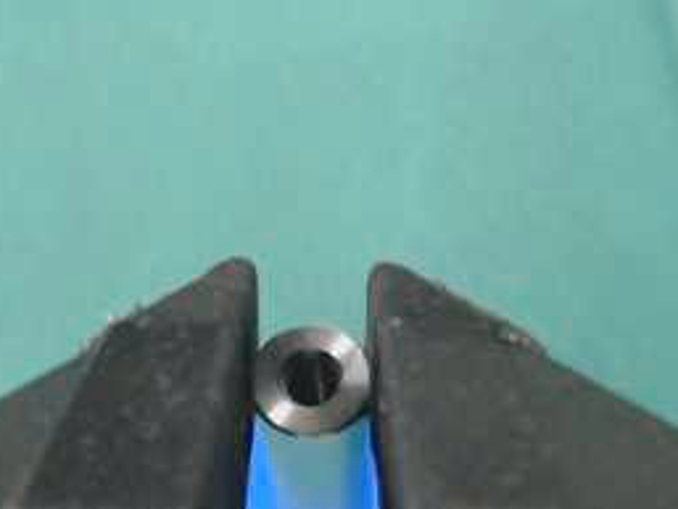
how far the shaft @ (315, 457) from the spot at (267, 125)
Close to 0.183 m.

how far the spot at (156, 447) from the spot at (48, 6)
Close to 0.251 m.

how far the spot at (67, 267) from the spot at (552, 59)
Close to 0.104 m.

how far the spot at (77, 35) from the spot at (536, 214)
Close to 0.099 m.

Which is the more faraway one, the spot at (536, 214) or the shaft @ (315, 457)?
The spot at (536, 214) is more distant.

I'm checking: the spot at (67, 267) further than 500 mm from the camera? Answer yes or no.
No

